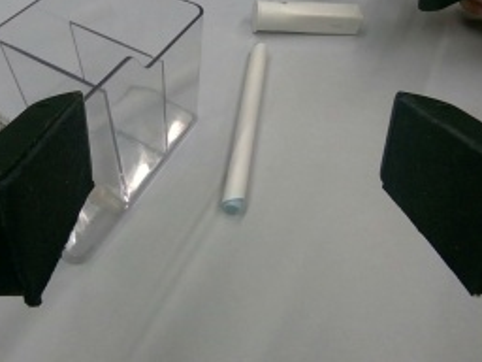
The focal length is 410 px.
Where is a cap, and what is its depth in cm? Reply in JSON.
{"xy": [305, 17], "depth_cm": 33.3}
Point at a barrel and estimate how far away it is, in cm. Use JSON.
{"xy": [243, 127], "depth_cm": 26.8}
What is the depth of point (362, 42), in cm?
34.5
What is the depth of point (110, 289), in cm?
21.1
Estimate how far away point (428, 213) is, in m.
0.092
